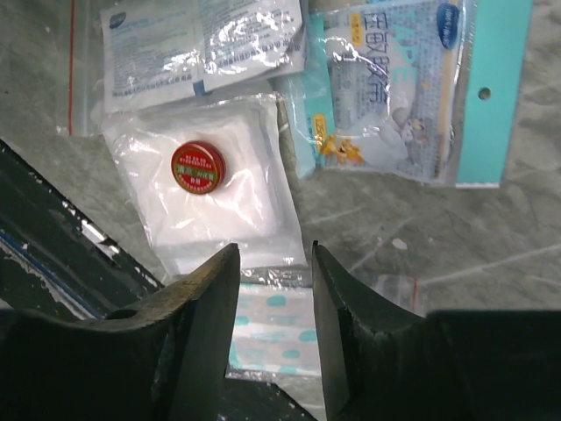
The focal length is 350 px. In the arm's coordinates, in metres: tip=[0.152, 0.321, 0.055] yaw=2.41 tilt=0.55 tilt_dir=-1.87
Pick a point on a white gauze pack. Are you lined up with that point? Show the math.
White gauze pack: pixel (219, 219)
Going straight down, the gripper lands at: (296, 216)
Error right in the picture: about -0.035 m
Error up in the picture: about 0.002 m
Picture right, in the arm's axes = (cos(yaw), sin(yaw)) = (cos(2.41), sin(2.41)) = (-0.744, 0.668)
Picture up, in the arm's axes = (-sin(yaw), cos(yaw)) = (-0.668, -0.744)
Move = error right * picture right + error up * picture up = -0.035 * (-0.744, 0.668) + 0.002 * (-0.668, -0.744) = (0.025, -0.025) m
Target = tip + move = (0.152, 0.321) + (0.025, -0.025) = (0.177, 0.296) m
Length of the move = sqrt(0.025^2 + (-0.025)^2) = 0.035 m
Lined up (within 0.02 m)? 0.035 >= 0.02, so no
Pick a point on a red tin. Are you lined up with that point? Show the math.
Red tin: pixel (201, 167)
Going straight down, the gripper lands at: (296, 216)
Error right in the picture: about -0.039 m
Error up in the picture: about 0.030 m
Picture right, in the arm's axes = (cos(yaw), sin(yaw)) = (cos(2.41), sin(2.41)) = (-0.744, 0.668)
Picture up, in the arm's axes = (-sin(yaw), cos(yaw)) = (-0.668, -0.744)
Move = error right * picture right + error up * picture up = -0.039 * (-0.744, 0.668) + 0.030 * (-0.668, -0.744) = (0.009, -0.048) m
Target = tip + move = (0.152, 0.321) + (0.009, -0.048) = (0.161, 0.273) m
Length of the move = sqrt(0.009^2 + (-0.048)^2) = 0.049 m
Lined up (within 0.02 m)? 0.049 >= 0.02, so no
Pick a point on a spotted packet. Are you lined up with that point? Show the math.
Spotted packet: pixel (272, 338)
Going straight down, the gripper lands at: (296, 216)
Error right in the picture: about -0.014 m
Error up in the picture: about -0.085 m
Picture right, in the arm's axes = (cos(yaw), sin(yaw)) = (cos(2.41), sin(2.41)) = (-0.744, 0.668)
Picture up, in the arm's axes = (-sin(yaw), cos(yaw)) = (-0.668, -0.744)
Move = error right * picture right + error up * picture up = -0.014 * (-0.744, 0.668) + (-0.085) * (-0.668, -0.744) = (0.067, 0.054) m
Target = tip + move = (0.152, 0.321) + (0.067, 0.054) = (0.219, 0.375) m
Length of the move = sqrt(0.067^2 + 0.054^2) = 0.086 m
Lined up (within 0.02 m)? 0.086 >= 0.02, so no
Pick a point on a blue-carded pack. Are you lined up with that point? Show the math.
Blue-carded pack: pixel (412, 87)
Going straight down, the gripper lands at: (296, 216)
Error right in the picture: about 0.050 m
Error up in the picture: about 0.067 m
Picture right, in the arm's axes = (cos(yaw), sin(yaw)) = (cos(2.41), sin(2.41)) = (-0.744, 0.668)
Picture up, in the arm's axes = (-sin(yaw), cos(yaw)) = (-0.668, -0.744)
Move = error right * picture right + error up * picture up = 0.050 * (-0.744, 0.668) + 0.067 * (-0.668, -0.744) = (-0.082, -0.016) m
Target = tip + move = (0.152, 0.321) + (-0.082, -0.016) = (0.070, 0.305) m
Length of the move = sqrt((-0.082)^2 + (-0.016)^2) = 0.084 m
Lined up (within 0.02 m)? 0.084 >= 0.02, so no
